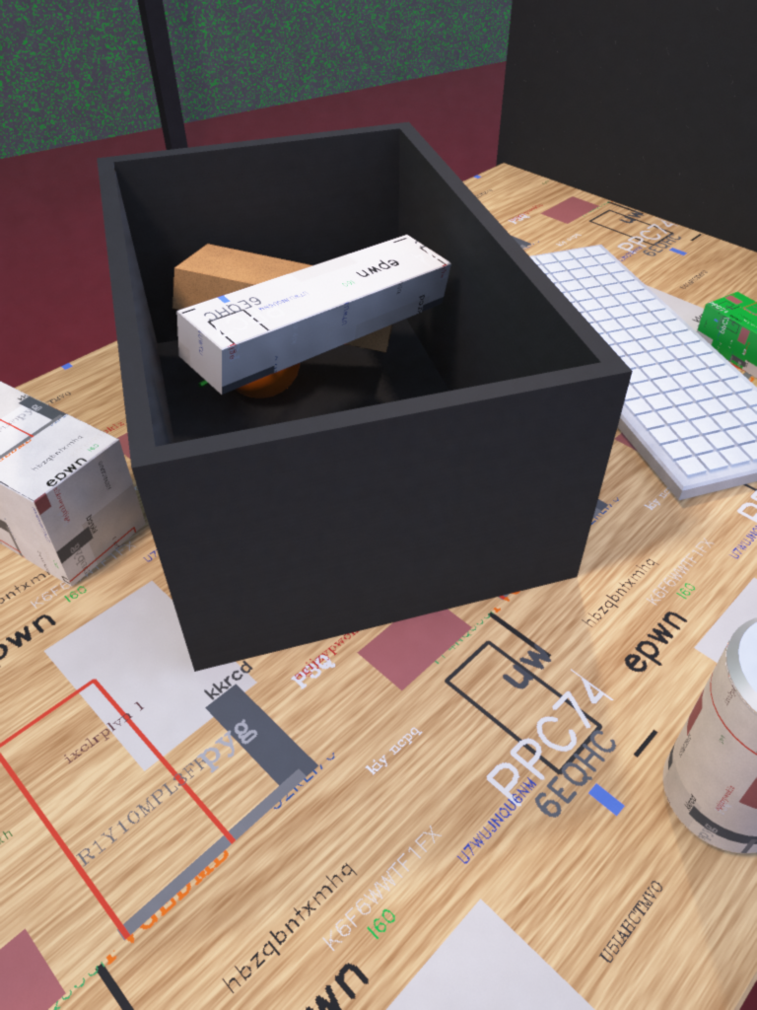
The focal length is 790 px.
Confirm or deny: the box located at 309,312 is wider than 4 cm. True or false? True.
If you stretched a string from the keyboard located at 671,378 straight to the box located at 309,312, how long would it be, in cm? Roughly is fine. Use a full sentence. Measured in 3D, the distance from the keyboard located at 671,378 to the box located at 309,312 is 34 cm.
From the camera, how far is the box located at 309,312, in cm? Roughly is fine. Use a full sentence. The z-distance from the camera to the box located at 309,312 is 51 cm.
